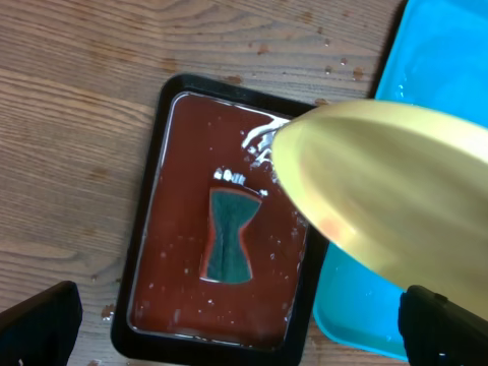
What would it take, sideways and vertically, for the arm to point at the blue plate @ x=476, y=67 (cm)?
The horizontal and vertical correction to target the blue plate @ x=476, y=67 is 27.1 cm to the right and 2.7 cm up.
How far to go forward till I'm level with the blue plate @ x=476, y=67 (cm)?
The gripper's remaining advance to be level with the blue plate @ x=476, y=67 is 32.9 cm.
